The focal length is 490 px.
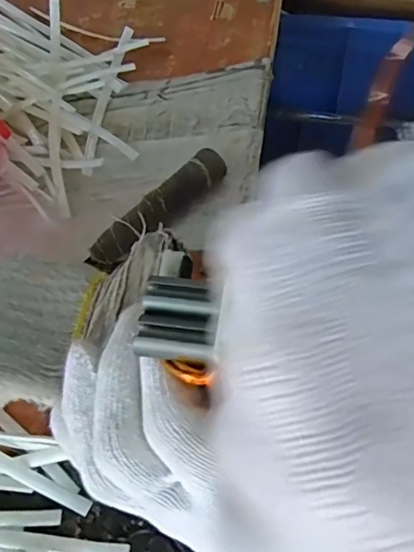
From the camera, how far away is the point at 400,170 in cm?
10.5

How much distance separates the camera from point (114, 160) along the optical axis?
44.8 centimetres

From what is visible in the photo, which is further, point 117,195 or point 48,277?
point 117,195

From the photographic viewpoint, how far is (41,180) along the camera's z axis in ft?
1.436

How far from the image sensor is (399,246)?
0.318ft

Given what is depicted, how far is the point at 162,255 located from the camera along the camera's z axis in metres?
0.260

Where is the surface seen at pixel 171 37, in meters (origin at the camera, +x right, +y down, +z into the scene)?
(-0.038, -0.257, 0.512)

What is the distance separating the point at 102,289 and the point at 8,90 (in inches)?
11.59

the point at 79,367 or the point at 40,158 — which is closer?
the point at 79,367

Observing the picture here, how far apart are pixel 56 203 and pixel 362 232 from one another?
37.1 centimetres

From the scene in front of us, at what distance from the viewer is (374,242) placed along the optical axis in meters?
0.098

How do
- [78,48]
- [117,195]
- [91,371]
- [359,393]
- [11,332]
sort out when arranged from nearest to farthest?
[359,393]
[91,371]
[11,332]
[117,195]
[78,48]

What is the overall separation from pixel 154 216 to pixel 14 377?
17.4cm

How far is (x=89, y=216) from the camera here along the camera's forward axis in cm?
42.9

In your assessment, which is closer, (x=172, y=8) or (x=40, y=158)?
(x=40, y=158)

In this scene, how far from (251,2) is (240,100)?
6.01 inches

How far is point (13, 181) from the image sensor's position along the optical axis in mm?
441

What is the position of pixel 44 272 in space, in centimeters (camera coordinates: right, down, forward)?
(-8.9, -0.2, 28.0)

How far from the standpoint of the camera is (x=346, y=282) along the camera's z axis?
97 millimetres

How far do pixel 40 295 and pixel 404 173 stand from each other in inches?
8.61

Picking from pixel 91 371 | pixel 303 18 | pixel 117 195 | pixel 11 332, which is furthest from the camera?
pixel 303 18

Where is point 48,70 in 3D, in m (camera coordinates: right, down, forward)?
(-0.154, -0.200, 0.474)

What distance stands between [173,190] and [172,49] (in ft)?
0.662
